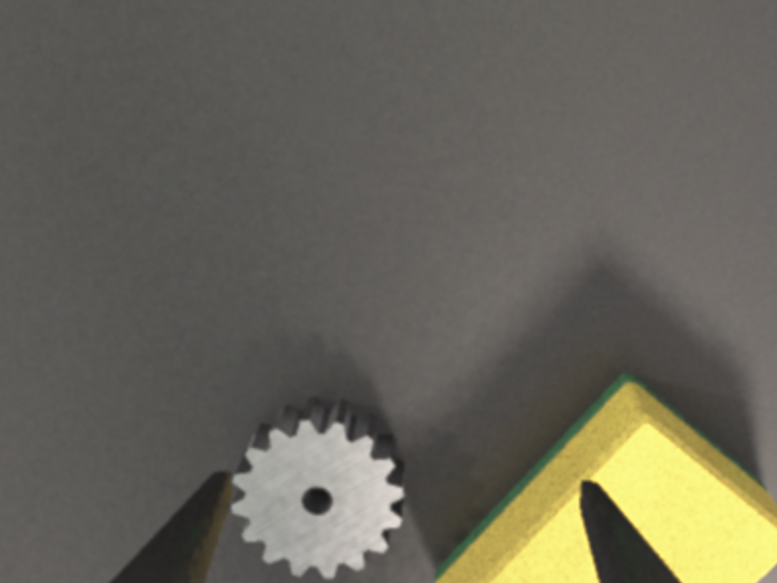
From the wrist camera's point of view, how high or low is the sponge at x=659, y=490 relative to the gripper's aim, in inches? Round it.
down by 3
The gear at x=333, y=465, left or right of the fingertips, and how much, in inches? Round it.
left by 1
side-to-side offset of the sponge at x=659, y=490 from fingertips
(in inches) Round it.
right by 3
